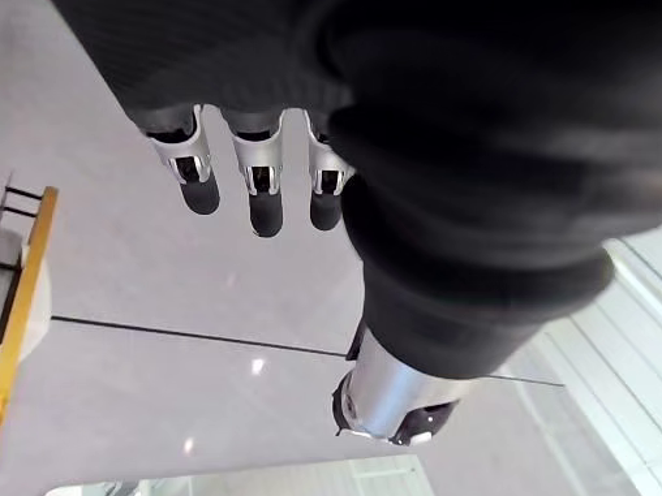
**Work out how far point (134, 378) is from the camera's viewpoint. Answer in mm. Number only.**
454

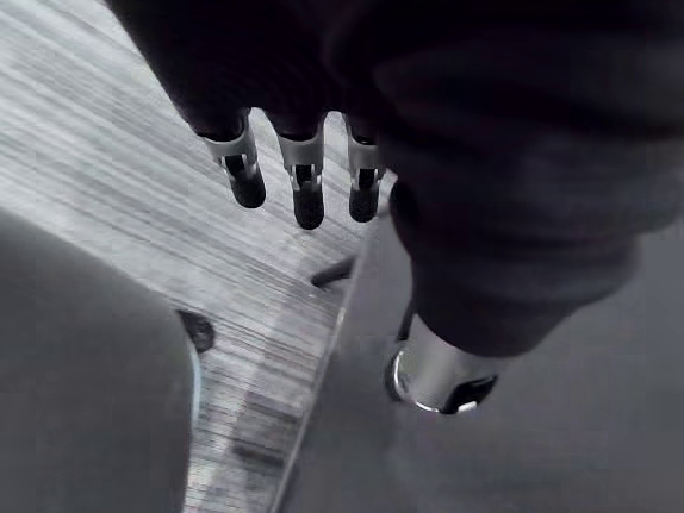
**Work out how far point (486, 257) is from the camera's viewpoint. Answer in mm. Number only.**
65

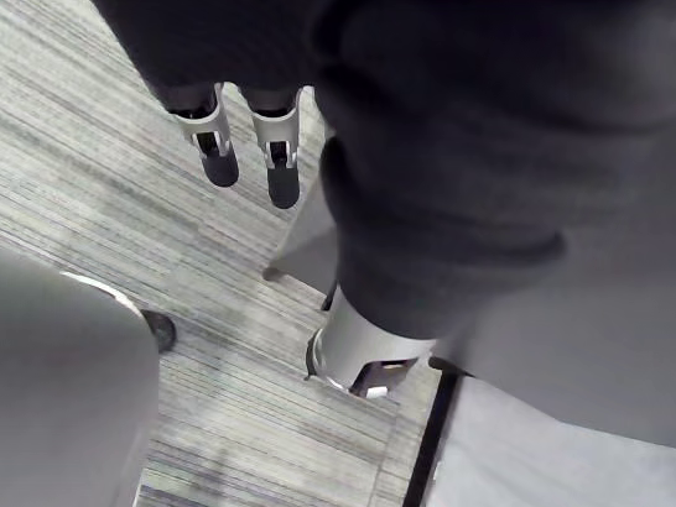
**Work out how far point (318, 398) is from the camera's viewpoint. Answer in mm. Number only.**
656

